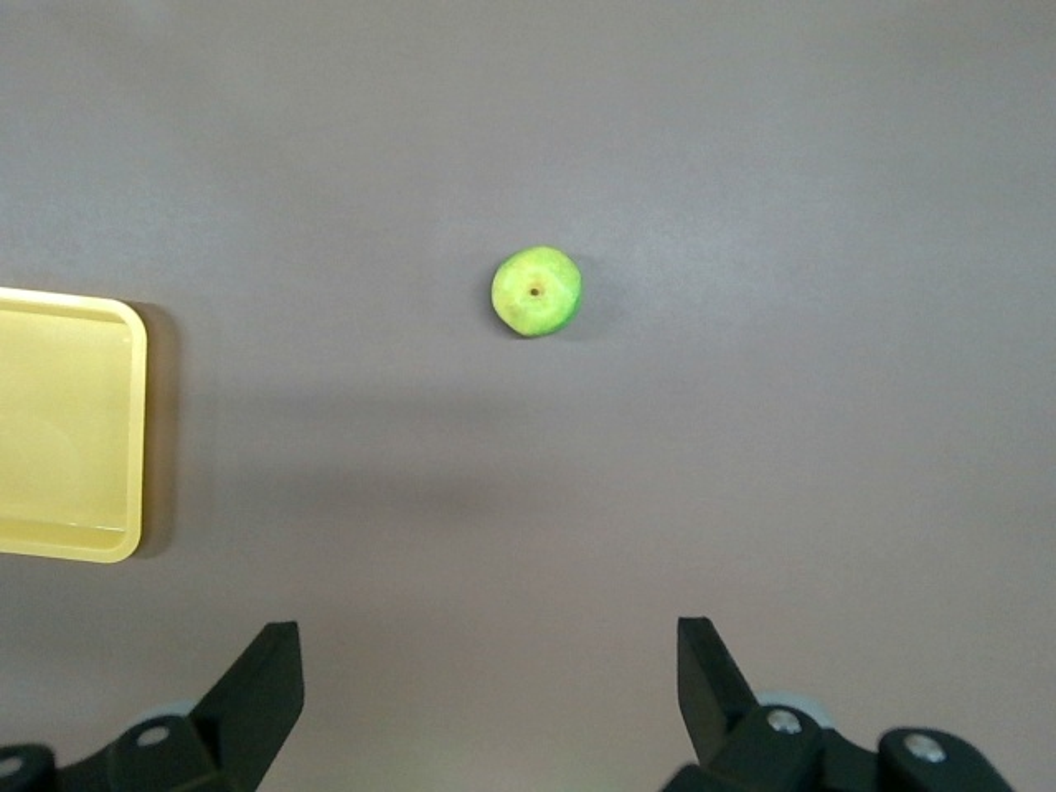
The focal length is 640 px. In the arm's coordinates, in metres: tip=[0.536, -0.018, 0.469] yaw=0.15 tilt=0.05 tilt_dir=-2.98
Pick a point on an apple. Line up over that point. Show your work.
Apple: at (537, 292)
Where the gripper would land: (539, 403)
Offset right in the picture ≈ 0.001 m
Offset up in the picture ≈ 0.105 m
Picture right, in the arm's axes = (cos(yaw), sin(yaw)) = (cos(0.15), sin(0.15)) = (0.989, 0.149)
Picture up, in the arm's axes = (-sin(yaw), cos(yaw)) = (-0.149, 0.989)
Move = offset right × picture right + offset up × picture up = 0.001 × (0.989, 0.149) + 0.105 × (-0.149, 0.989) = (-0.015, 0.104) m
Goal = tip + move = (0.536, -0.018) + (-0.015, 0.104) = (0.521, 0.086) m
Distance to move = √((-0.015)² + 0.104²) = 0.105 m
Lined up to begin with (within 0.02 m)? 0.105 ≥ 0.02, so no
